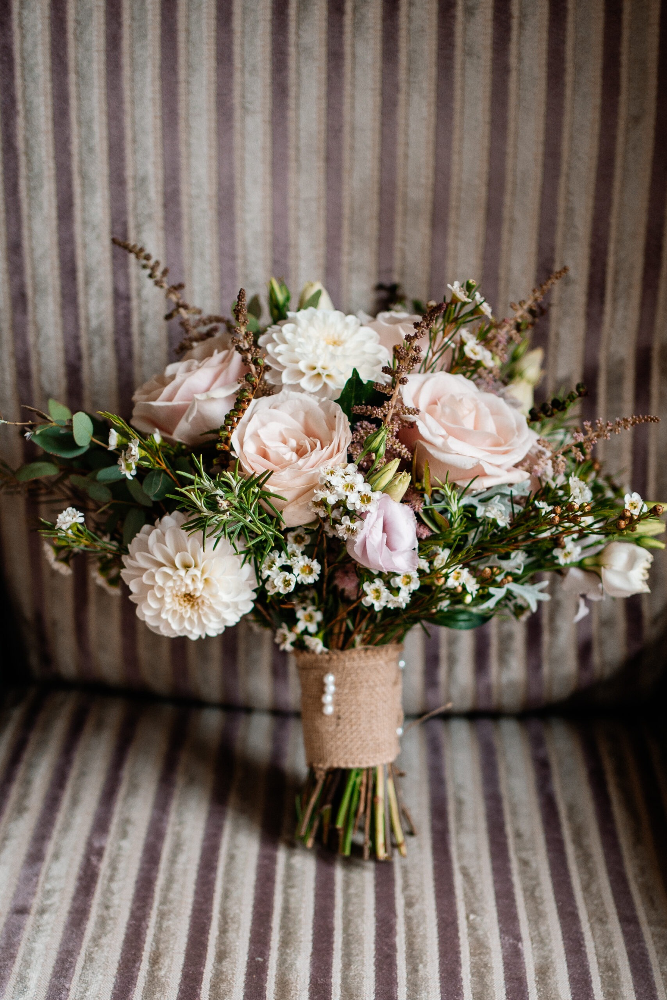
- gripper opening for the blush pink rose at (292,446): 8.0 cm.
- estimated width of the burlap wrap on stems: 7.2 cm.
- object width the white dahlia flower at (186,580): 8.0 cm.
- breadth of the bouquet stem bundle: 6.6 cm.
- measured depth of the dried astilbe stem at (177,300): 66.8 cm.
